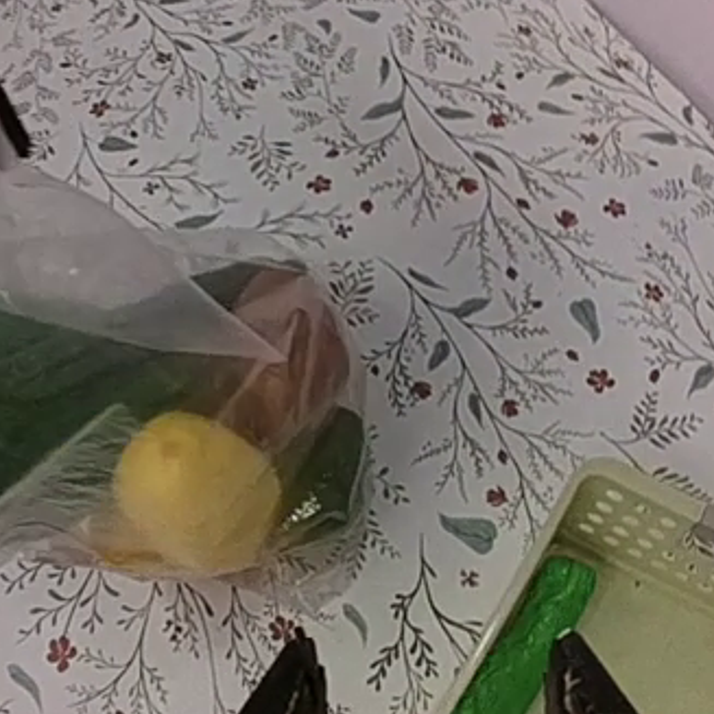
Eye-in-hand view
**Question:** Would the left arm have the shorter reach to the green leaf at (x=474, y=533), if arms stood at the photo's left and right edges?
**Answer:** no

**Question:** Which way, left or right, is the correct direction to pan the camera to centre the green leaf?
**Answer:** right

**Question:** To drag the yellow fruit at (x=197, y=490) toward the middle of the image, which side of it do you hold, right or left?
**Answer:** right

